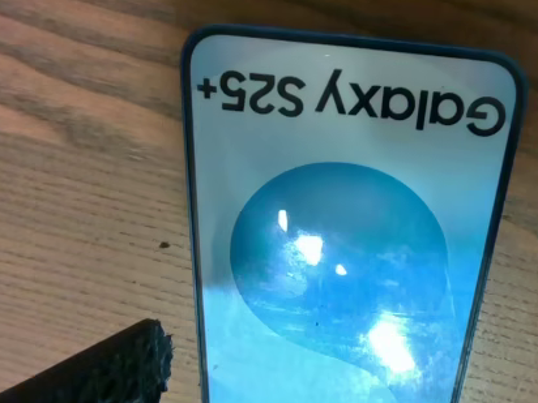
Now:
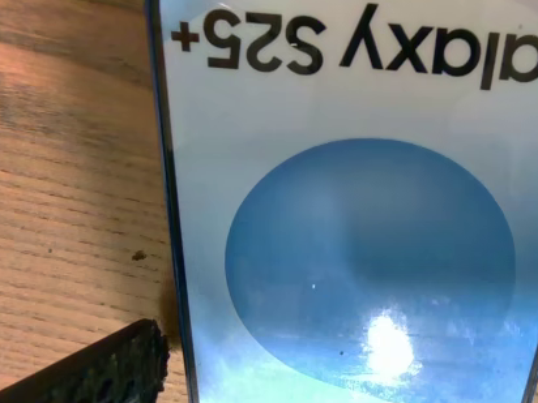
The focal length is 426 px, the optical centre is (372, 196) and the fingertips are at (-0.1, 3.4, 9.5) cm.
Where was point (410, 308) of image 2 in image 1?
[369, 290]
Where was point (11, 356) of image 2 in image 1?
[60, 322]
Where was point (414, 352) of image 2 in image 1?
[373, 325]
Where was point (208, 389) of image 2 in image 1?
[214, 350]
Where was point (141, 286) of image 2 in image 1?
[165, 269]
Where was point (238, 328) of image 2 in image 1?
[238, 301]
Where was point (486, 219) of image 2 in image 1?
[424, 224]
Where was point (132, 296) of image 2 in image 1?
[158, 277]
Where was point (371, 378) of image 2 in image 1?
[340, 345]
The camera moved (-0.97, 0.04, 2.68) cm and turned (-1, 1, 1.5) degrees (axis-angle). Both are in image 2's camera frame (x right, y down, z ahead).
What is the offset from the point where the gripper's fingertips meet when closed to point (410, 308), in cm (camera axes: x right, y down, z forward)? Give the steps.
Match in image 1: (369, 290)
Lens distortion: small
Without the rotation = (369, 290) rotated by (1, -1, -1.5) degrees = (364, 282)
Parallax in x = 364 − 410 = -46 px
Pixels from centre = 364 − 372 = -8 px
Depth = (focal length × move right − pixels from centre × move ahead) / parallax = (426 × (-0.97) − (-8) × 2.68) / (-46) = (-413.22 − (-21.44)) / (-46) = -391.78 / (-46) = 8.5 cm
Right of the camera = (x − centre x) × depth / focal length = (410 − 372) × 8.5 / 426 = 0.8 cm
Down from the camera = (y − centre y) × depth / focal length = (308 − 196) × 8.5 / 426 = 2.2 cm
Offset = (right, down, depth) − fingertips = (0.8, 2.2, 8.5) − (-0.1, 3.4, 9.5) = (0.9, -1.2, -1.0) cm
Would closing now pinch that exact spot? maybe
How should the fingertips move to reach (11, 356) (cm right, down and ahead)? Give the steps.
Match in image 1: (60, 322)
Lens distortion: small
Without the rotation = (60, 322) rotated by (1, -1, -1.5) degrees = (53, 324)
Parallax in x = 53 − 11 = 42 px
Pixels from centre = 53 − 372 = -319 px
Depth = (focal length × move right − pixels from centre × move ahead) / parallax = (426 × (-0.97) − (-319) × 2.68) / 42 = (-413.22 − (-854.92)) / 42 = 441.7 / 42 = 10.5 cm
Right of the camera = (x − centre x) × depth / focal length = (11 − 372) × 10.5 / 426 = -8.9 cm
Down from the camera = (y − centre y) × depth / focal length = (356 − 196) × 10.5 / 426 = 3.9 cm
Offset = (right, down, depth) − fingertips = (-8.9, 3.9, 10.5) − (-0.1, 3.4, 9.5) = (-8.8, 0.5, 1.0) cm
Would closing now pinch that exact spot? no
